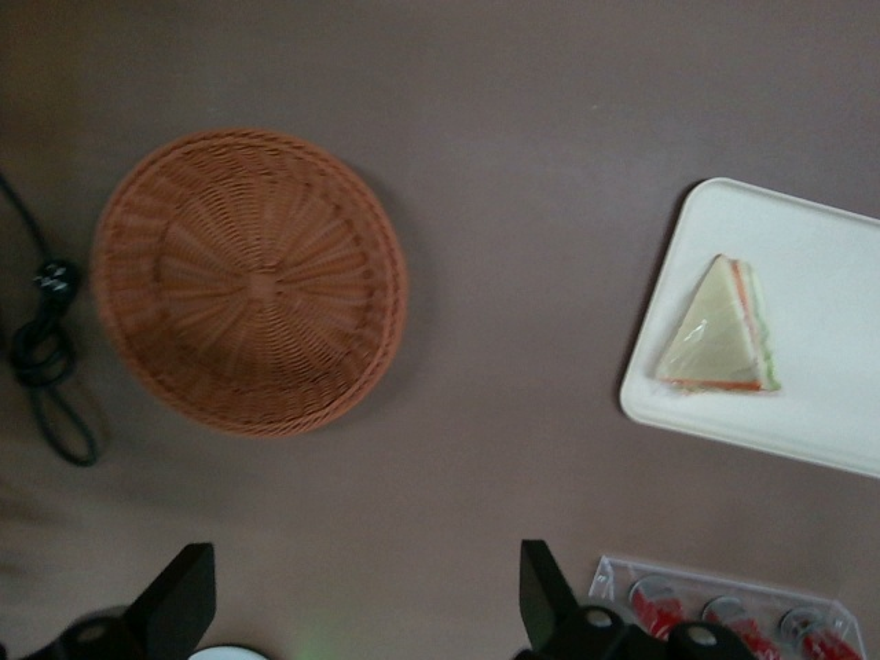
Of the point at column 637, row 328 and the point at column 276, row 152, the point at column 637, row 328 is lower.
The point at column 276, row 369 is 1.8 cm above the tabletop.
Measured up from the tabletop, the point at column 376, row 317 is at 3.6 cm.
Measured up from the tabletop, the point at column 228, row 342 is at 1.7 cm.
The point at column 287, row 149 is 4.4 cm above the tabletop.
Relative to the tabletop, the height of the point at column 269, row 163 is 2.9 cm.
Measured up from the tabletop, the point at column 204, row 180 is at 2.6 cm.
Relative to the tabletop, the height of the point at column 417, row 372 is 0.0 cm.
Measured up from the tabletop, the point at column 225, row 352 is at 1.8 cm.
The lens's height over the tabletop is 55.5 cm.
